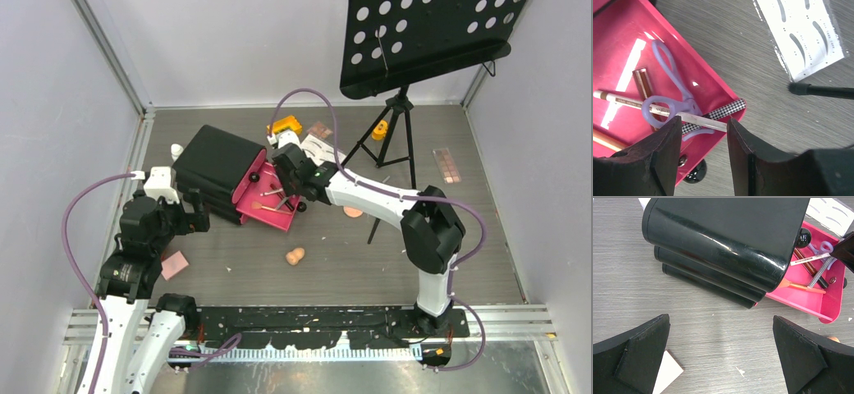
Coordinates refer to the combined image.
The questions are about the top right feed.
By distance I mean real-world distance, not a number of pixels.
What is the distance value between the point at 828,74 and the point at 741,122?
0.152 metres

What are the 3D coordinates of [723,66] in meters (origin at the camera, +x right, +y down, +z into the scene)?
(-0.001, -0.044, 0.254)

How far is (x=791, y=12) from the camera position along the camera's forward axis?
267 mm

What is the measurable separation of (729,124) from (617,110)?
113 mm

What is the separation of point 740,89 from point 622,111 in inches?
6.11

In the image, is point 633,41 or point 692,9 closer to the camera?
point 633,41

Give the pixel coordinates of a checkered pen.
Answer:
(725, 111)

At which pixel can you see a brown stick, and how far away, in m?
[643,80], 0.168 m

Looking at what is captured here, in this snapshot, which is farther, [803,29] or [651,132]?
[803,29]

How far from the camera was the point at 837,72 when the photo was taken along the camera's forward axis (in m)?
0.292

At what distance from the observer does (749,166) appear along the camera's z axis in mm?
71

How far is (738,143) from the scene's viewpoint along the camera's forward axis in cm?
9.5

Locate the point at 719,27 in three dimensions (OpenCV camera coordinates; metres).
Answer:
(-0.007, -0.096, 0.250)

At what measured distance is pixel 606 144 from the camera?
0.167 meters

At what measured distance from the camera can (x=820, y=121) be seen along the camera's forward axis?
291 millimetres

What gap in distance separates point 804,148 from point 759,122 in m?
0.084

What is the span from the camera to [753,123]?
0.268m

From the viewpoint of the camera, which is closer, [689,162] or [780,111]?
[689,162]

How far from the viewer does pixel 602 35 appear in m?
0.154

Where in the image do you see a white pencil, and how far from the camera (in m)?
(621,100), 0.164 m
